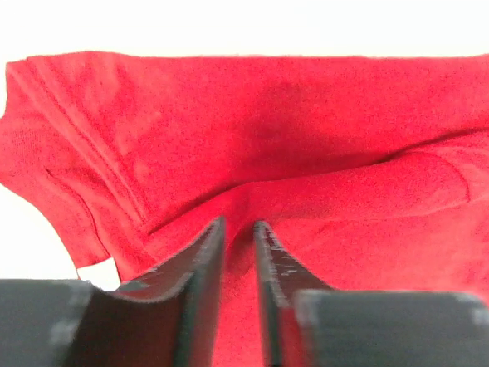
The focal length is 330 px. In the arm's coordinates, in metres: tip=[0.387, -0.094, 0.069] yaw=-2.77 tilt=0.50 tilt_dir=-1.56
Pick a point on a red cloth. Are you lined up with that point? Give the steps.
Red cloth: at (378, 165)
Going straight down, the gripper lands at: (228, 186)
Offset right in the picture ~ 0.090 m
Offset up in the picture ~ 0.011 m
Picture right, in the arm's axes = (cos(yaw), sin(yaw)) = (cos(-2.77), sin(-2.77)) = (-0.932, -0.363)
Picture up, in the arm's axes = (-sin(yaw), cos(yaw)) = (0.363, -0.932)
Move = offset right * picture right + offset up * picture up = 0.090 * (-0.932, -0.363) + 0.011 * (0.363, -0.932) = (-0.080, -0.043) m
Target = tip + move = (0.387, -0.094) + (-0.080, -0.043) = (0.307, -0.137) m
Length of the move = sqrt((-0.080)**2 + (-0.043)**2) = 0.091 m
Lined up (within 0.02 m)? 0.091 >= 0.02, so no
